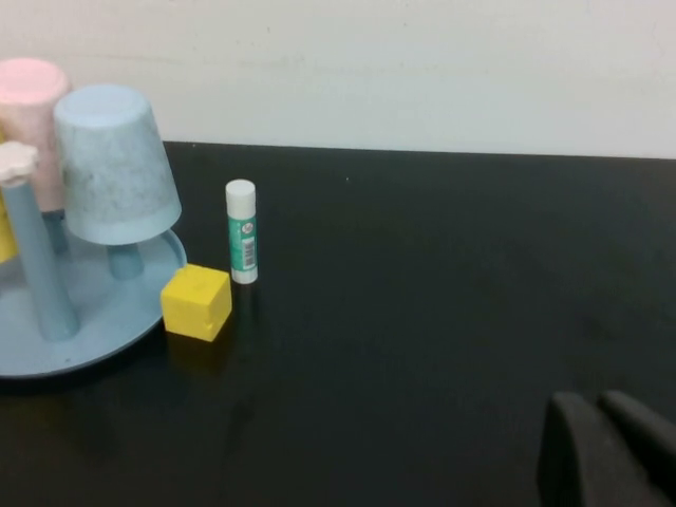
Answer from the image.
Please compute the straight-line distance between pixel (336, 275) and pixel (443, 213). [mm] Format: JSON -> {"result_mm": 112}
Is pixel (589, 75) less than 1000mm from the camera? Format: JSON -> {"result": true}
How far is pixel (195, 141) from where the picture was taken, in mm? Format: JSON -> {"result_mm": 576}
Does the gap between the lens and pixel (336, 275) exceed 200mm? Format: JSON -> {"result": true}
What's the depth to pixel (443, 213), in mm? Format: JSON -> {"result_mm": 494}
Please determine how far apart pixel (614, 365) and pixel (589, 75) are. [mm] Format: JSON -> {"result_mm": 263}
